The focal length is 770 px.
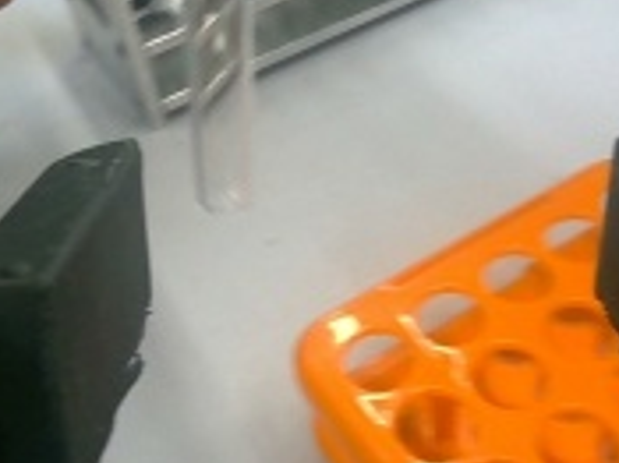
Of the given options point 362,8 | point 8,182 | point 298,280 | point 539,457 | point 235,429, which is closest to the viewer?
point 539,457

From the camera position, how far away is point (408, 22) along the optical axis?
1.274 feet

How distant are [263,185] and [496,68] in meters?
0.125

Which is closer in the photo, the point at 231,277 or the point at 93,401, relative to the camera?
the point at 93,401

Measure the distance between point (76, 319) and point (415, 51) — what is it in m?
0.317

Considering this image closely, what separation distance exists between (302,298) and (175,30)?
0.462 ft

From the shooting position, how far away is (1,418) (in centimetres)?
7.3

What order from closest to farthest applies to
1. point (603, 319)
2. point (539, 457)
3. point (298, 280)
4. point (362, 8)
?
point (539, 457), point (603, 319), point (298, 280), point (362, 8)

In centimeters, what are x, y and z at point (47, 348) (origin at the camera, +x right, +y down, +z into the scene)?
(-2.4, 1.1, 7.1)

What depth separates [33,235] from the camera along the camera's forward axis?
79 millimetres

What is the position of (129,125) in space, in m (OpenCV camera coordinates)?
(-0.084, -0.050, 0.358)

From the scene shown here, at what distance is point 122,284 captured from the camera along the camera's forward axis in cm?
9.2

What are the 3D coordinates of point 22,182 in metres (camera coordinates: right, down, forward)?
(-0.126, -0.022, 0.338)

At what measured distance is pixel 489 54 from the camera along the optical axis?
0.360 m

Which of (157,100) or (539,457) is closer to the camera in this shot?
(539,457)

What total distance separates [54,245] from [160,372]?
0.612 ft

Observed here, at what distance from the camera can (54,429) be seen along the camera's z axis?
0.240 ft

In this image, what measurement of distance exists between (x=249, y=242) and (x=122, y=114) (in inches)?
4.44

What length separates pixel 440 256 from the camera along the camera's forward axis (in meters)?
0.210

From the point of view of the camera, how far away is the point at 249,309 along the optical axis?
270mm

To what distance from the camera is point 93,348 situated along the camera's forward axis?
0.082 meters

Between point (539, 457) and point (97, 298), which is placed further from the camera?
point (539, 457)

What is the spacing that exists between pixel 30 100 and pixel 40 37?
0.200 feet
